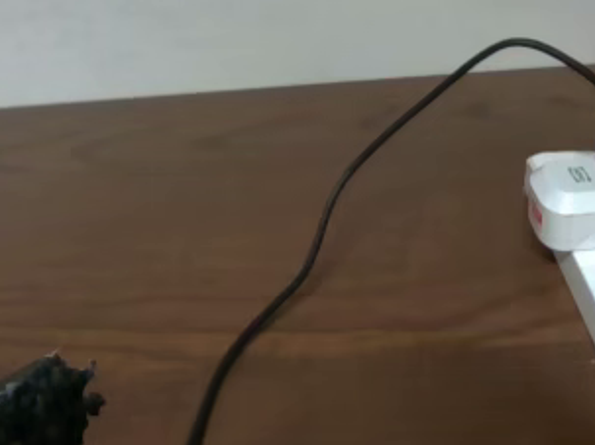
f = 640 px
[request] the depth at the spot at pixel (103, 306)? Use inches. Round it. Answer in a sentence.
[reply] The z-distance from the camera to the spot at pixel (103, 306) is 15 in.
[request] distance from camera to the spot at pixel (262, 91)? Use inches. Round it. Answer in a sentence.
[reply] The camera sees the spot at pixel (262, 91) at a depth of 24 in.
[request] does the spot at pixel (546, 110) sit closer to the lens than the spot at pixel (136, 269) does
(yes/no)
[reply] No.
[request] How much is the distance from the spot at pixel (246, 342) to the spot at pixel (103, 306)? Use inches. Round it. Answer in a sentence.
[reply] The straight-line distance between the spot at pixel (246, 342) and the spot at pixel (103, 306) is 4 in.
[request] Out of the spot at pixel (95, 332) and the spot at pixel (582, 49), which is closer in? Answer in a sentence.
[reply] Weighing the spot at pixel (95, 332) against the spot at pixel (582, 49) for camera distance, the nearer is the spot at pixel (95, 332).
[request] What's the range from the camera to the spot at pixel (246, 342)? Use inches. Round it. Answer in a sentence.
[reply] The photo places the spot at pixel (246, 342) at a depth of 14 in.
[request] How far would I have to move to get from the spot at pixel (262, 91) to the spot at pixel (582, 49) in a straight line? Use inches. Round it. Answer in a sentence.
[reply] Taking depth into account, the spot at pixel (262, 91) and the spot at pixel (582, 49) are 12 in apart.
